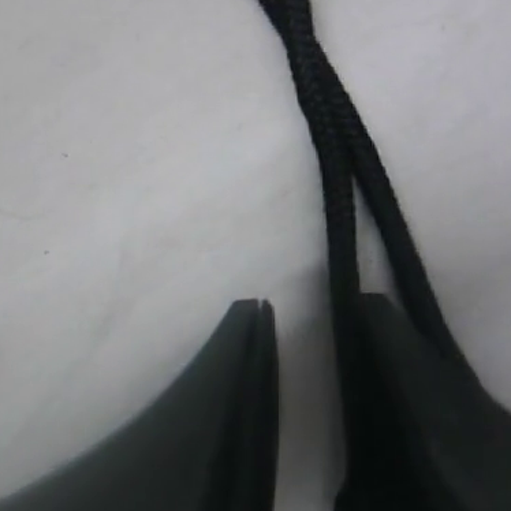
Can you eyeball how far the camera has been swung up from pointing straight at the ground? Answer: Approx. 13 deg.
